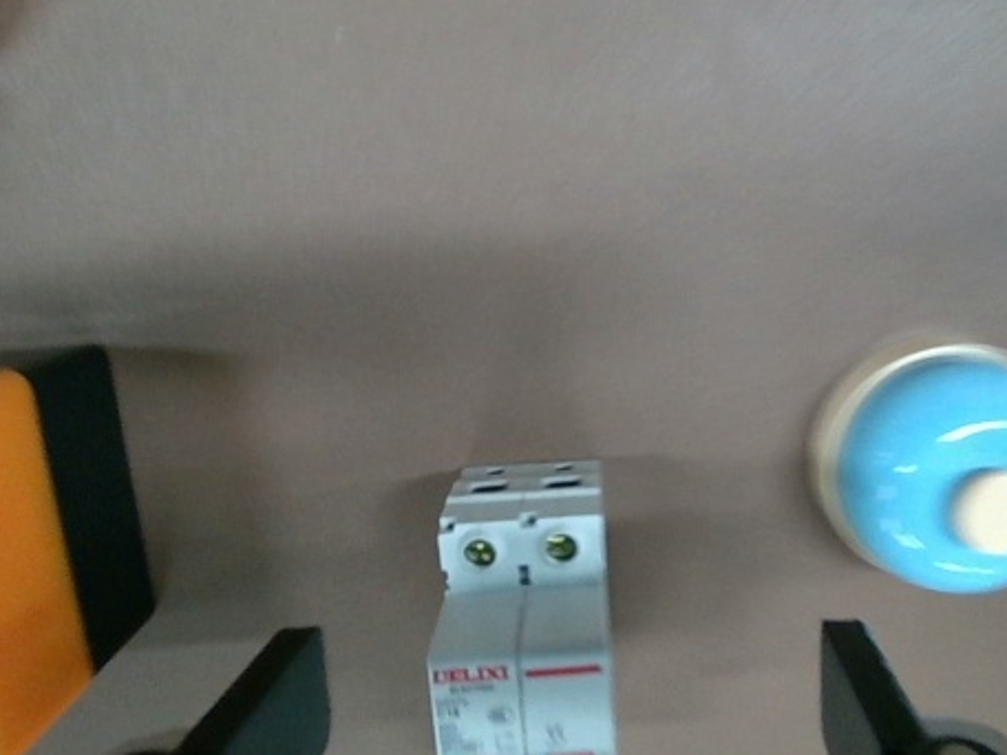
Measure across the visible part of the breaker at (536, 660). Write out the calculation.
Physical size ≈ 3.5 cm
Edge pixels: (428, 667), (611, 656)
Size in the image = sqrt((611 - 428)^2 + (667 - 656)^2) = 183 px
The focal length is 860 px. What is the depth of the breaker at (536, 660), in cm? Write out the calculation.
Depth = focal length * physical size / size in the image = 860 * 3.5 / 183 = 16.4 cm
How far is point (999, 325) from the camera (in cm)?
22.4
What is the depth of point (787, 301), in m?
0.220
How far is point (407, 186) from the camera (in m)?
0.211
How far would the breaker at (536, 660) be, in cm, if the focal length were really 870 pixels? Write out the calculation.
Depth = focal length * physical size / size in the image = 870 * 3.5 / 183 = 16.6 cm
